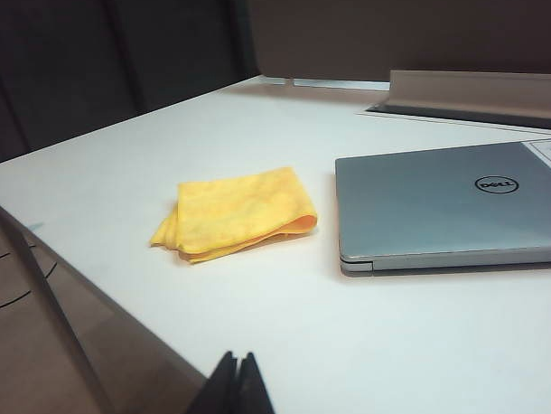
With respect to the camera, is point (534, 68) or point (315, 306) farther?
point (534, 68)

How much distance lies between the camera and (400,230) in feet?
1.215

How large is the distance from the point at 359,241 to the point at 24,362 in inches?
59.83

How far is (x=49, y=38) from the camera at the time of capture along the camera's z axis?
1952 mm

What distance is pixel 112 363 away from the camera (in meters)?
1.360

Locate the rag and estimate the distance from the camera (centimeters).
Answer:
(238, 213), 45.6 centimeters

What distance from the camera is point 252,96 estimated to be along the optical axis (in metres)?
1.009

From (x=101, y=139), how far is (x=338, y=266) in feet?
2.221

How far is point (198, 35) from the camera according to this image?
2.302 m

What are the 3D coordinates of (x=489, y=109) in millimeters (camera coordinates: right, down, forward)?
(362, -164, 697)

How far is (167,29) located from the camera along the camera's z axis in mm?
2172

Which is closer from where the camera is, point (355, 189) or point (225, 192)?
point (355, 189)

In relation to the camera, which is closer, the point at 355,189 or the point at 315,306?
the point at 315,306

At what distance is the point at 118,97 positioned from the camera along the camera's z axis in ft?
7.234

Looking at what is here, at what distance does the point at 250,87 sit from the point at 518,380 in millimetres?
982

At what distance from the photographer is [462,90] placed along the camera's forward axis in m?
0.721

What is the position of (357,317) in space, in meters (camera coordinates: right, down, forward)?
(0.062, 0.084, 0.312)

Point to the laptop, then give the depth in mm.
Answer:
(445, 206), 395 mm

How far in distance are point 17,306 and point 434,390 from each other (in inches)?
75.65
